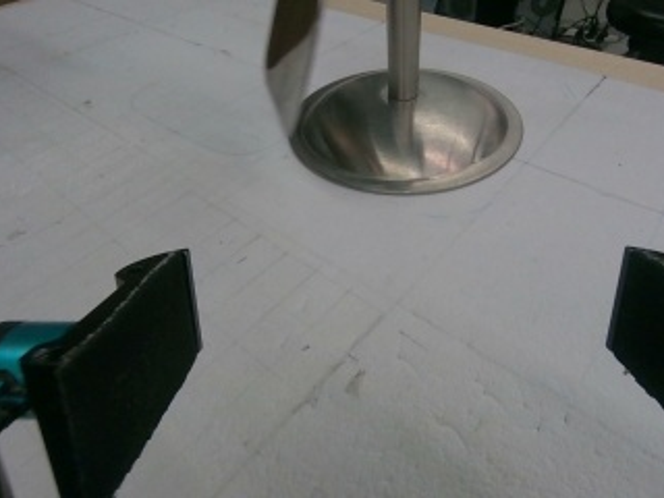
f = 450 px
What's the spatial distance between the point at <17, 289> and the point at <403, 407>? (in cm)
18.5 centimeters
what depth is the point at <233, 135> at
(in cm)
29.6 centimeters
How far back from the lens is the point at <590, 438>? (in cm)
14.4 centimeters
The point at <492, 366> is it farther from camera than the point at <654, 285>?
yes
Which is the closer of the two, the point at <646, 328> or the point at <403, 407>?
the point at <646, 328>
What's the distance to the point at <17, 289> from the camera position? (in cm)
21.7 centimeters
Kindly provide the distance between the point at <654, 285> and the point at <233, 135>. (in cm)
26.6 centimeters
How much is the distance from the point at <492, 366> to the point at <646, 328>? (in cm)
9.6 centimeters
